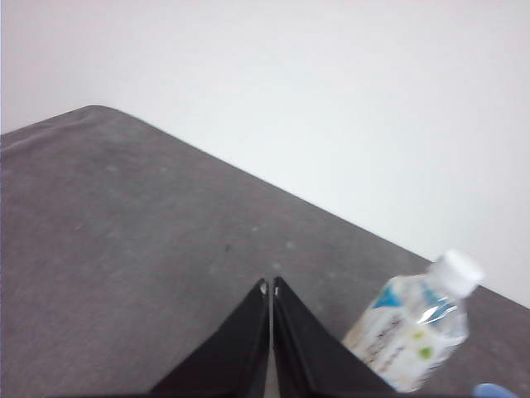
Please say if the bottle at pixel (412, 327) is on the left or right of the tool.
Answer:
The bottle at pixel (412, 327)? right.
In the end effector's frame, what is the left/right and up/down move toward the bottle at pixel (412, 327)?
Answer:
Move the gripper 9.7 cm to the right and 10.3 cm down.
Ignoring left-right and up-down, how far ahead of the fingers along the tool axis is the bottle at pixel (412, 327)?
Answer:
Around 10.9 cm to go.
